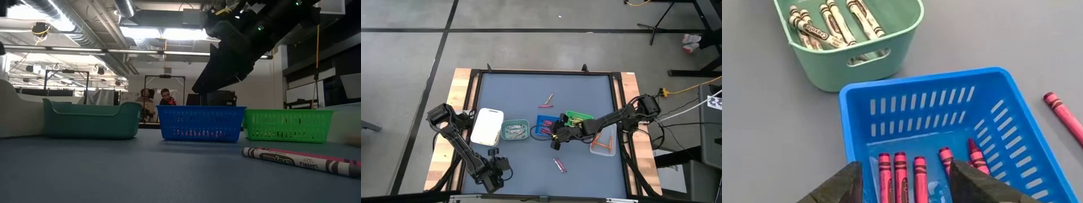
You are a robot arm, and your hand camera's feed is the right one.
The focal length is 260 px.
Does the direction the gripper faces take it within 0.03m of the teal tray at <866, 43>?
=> nope
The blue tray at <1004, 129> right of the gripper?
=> yep
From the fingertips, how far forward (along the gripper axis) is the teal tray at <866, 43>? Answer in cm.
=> That'd be 9cm.
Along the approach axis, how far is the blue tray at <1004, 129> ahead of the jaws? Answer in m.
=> Around 0.07m forward.
